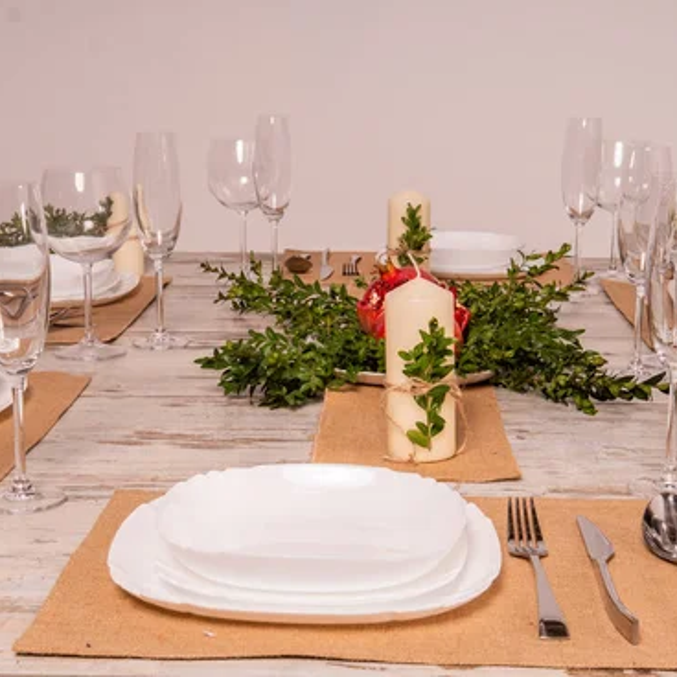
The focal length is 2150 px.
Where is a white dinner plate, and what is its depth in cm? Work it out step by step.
Location: (293, 608)
Opposite edges: (109, 571), (488, 585)
Size in the image = √((488 - 109)² + (585 - 571)²) = 379 px
Actual size ≈ 25.2 cm
Depth = focal length × actual size / size in the image = 2150 × 25.2 / 379 = 143.0 cm
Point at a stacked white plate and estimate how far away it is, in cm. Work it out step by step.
Location: (308, 545)
Opposite edges: (113, 545), (499, 545)
Size in the image = 499 - 113 = 386 px
Actual size ≈ 26.3 cm
Depth = focal length × actual size / size in the image = 2150 × 26.3 / 386 = 146.5 cm
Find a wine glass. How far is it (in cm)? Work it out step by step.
Location: (11, 313)
Opposite edges: (4, 181), (22, 512)
Size in the image = √((22 - 4)² + (512 - 181)²) = 331 px
Actual size ≈ 24.3 cm
Depth = focal length × actual size / size in the image = 2150 × 24.3 / 331 = 157.8 cm
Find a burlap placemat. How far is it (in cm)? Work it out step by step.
Location: (370, 267)
Opposite edges: (282, 260), (569, 278)
Size in the image = √((569 - 282)² + (278 - 260)²) = 288 px
Actual size ≈ 37.0 cm
Depth = focal length × actual size / size in the image = 2150 × 37.0 / 288 = 276.2 cm
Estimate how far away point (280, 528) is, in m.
1.512
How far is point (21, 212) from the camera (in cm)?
155.9
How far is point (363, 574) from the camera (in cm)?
139.8
